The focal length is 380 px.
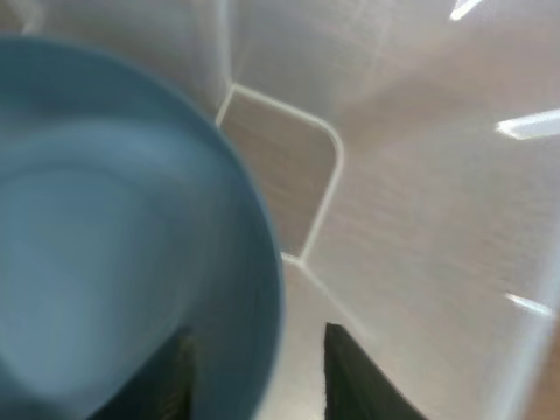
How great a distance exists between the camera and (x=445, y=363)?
22.6 centimetres

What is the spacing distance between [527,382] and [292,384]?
0.465ft

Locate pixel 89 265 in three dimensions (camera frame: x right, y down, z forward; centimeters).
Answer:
(-10.0, 2.9, 19.1)

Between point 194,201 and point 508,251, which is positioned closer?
point 194,201

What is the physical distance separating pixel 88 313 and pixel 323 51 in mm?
191

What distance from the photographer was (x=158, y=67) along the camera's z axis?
19.7 centimetres

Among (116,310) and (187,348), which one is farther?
(116,310)

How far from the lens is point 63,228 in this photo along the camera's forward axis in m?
0.188

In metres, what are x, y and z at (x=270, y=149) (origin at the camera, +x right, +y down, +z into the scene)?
(-0.006, -0.033, 0.208)

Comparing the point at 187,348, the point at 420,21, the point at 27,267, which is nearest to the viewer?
the point at 187,348

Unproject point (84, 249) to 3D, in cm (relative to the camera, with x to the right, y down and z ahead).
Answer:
(-10.2, 2.0, 19.0)

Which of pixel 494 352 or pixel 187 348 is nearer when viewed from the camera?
pixel 187 348

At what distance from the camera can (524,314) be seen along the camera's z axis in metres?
0.234

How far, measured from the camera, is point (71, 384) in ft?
0.621

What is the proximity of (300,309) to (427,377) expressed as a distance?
85 mm

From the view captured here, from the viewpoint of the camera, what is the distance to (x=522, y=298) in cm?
23.4

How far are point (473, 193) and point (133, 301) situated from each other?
201mm

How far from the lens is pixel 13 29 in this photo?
18.3cm

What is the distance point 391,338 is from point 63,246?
0.187m

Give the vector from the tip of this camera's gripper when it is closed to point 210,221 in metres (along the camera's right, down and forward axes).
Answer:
(-0.029, -0.029, 0.106)

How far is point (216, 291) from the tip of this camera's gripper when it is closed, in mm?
110

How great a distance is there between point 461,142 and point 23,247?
24.8 cm

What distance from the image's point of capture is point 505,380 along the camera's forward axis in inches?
9.15

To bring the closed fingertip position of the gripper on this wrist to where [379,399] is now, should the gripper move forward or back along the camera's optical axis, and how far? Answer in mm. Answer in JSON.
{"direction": "back", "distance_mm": 32}

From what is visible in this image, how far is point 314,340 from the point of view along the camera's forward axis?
21.3 centimetres

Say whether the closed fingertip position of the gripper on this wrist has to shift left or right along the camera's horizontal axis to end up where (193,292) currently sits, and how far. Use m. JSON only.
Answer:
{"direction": "left", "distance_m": 0.039}

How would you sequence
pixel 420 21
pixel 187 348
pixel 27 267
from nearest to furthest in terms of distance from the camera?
pixel 187 348
pixel 27 267
pixel 420 21
